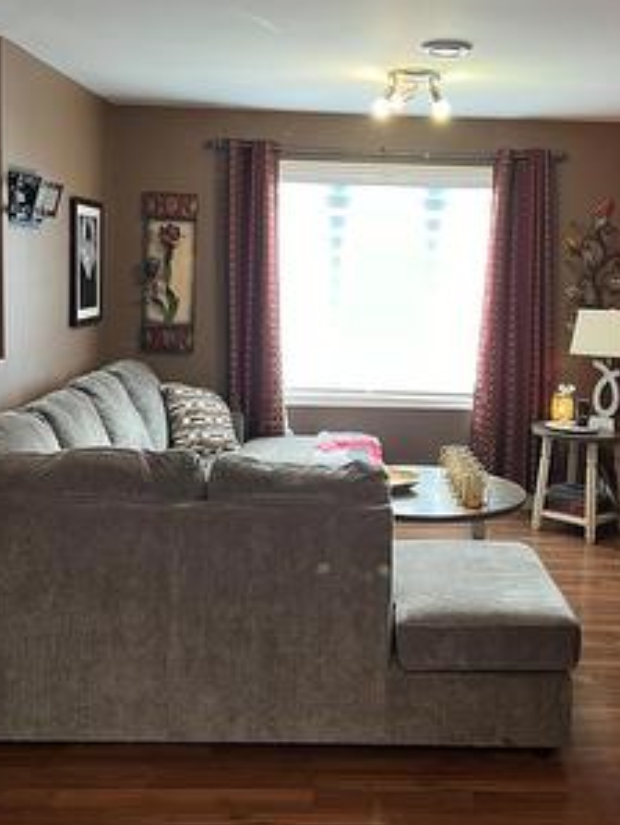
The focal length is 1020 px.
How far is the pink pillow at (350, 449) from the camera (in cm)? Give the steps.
Edges: (317, 438), (383, 453)
Real size ~ 37.3 cm
Apparent size = sqrt((383 - 317)**2 + (453 - 438)**2) = 68 px
Distance = focal length * real size / apparent size = 1020 * 37.3 / 68 = 559.5 cm
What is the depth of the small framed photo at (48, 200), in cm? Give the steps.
Edges: (47, 178), (39, 224)
Real size ~ 21.7 cm
Apparent size = sqrt((47 - 39)**2 + (224 - 178)**2) = 47 px
Distance = focal length * real size / apparent size = 1020 * 21.7 / 47 = 470.9 cm
